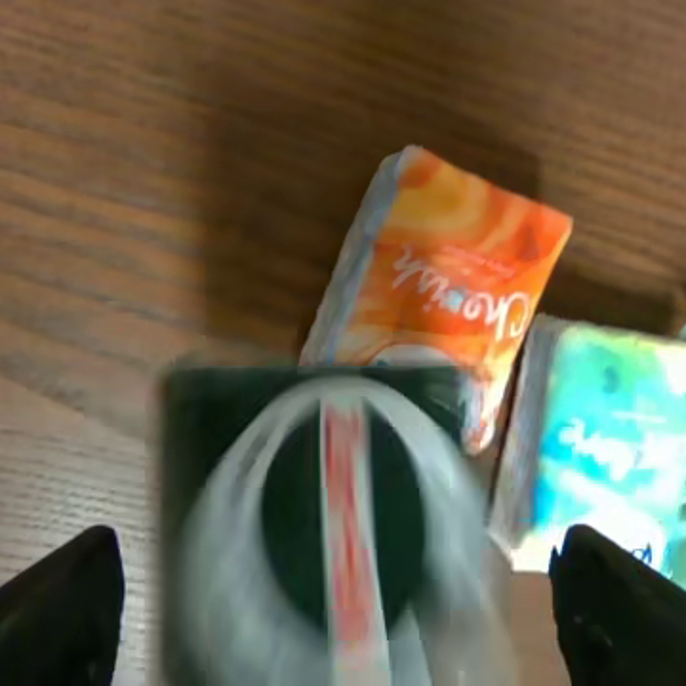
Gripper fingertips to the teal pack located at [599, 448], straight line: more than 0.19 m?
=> nope
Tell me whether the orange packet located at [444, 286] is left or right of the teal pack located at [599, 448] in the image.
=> left
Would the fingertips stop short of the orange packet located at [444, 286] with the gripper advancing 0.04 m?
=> yep
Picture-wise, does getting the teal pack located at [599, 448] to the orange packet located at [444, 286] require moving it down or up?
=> up
